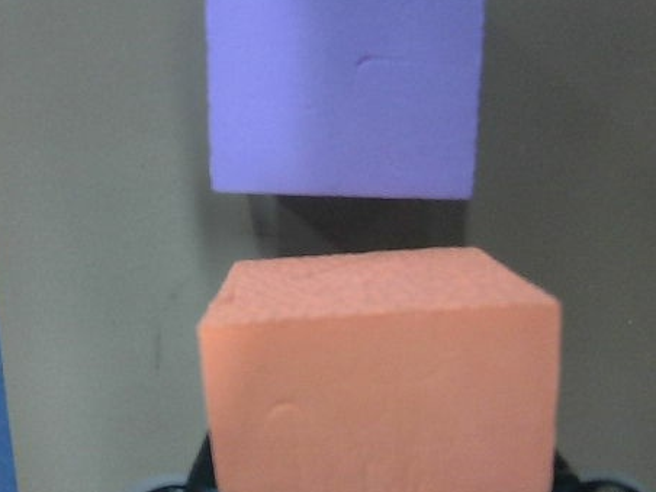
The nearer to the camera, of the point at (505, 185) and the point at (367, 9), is the point at (367, 9).
